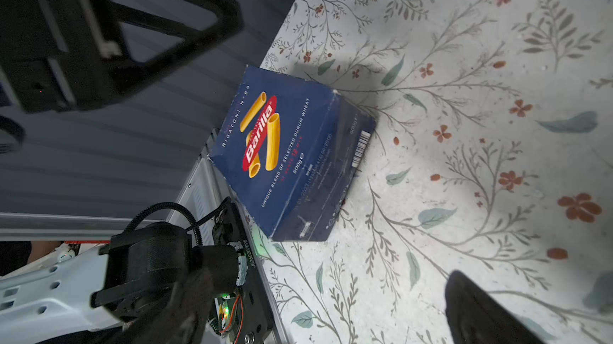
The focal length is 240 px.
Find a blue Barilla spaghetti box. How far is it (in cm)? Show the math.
Pixel: (287, 151)
Endpoints: (257, 223), (316, 82)
Span in pixels = sqrt((316 - 257)**2 + (223 - 82)**2) = 153 px
Actual span ~ 13.7 cm
Depth = focal length * actual span / span in pixels = 240 * 13.7 / 153 = 21.5 cm
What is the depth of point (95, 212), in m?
0.518
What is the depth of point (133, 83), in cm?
10.4
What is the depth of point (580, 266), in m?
0.137
